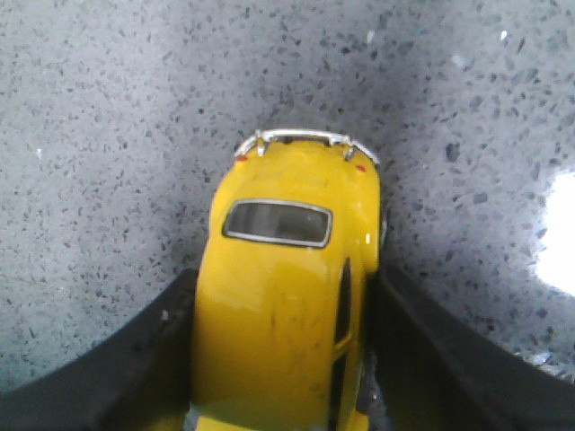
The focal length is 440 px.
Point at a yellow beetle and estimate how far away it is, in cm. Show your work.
Location: (290, 260)
Edges: (198, 276), (365, 287)
Size in pixels = √((365 - 198)² + (287 - 276)²) = 167 px
Real size ≈ 3.8 cm
Depth = focal length · real size / size in pixels = 440 · 3.8 / 167 = 10.0 cm
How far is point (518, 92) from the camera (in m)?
0.11
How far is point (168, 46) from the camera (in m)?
0.14
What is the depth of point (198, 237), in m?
0.14
